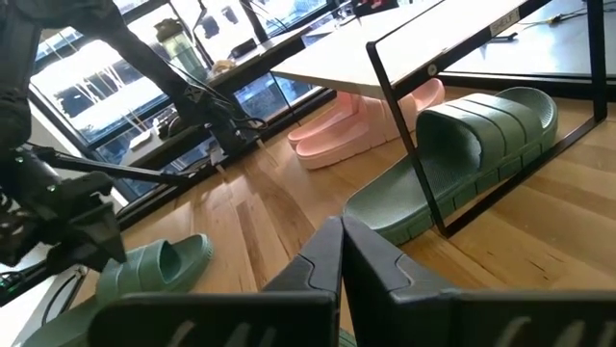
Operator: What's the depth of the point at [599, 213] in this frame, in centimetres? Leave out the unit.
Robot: 22.7
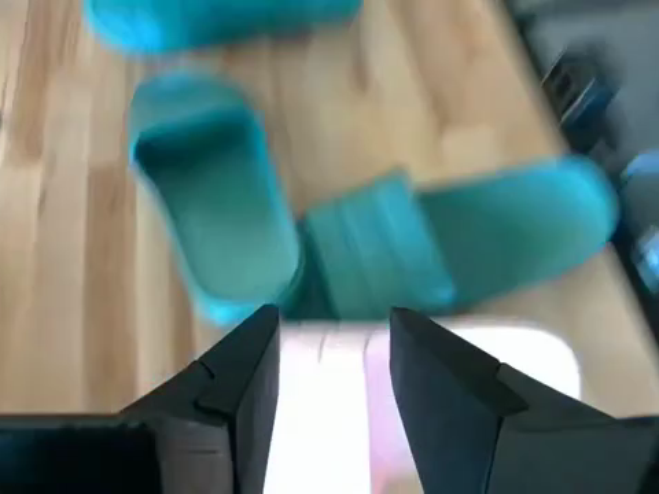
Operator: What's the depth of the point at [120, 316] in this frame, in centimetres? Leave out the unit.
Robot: 33.0
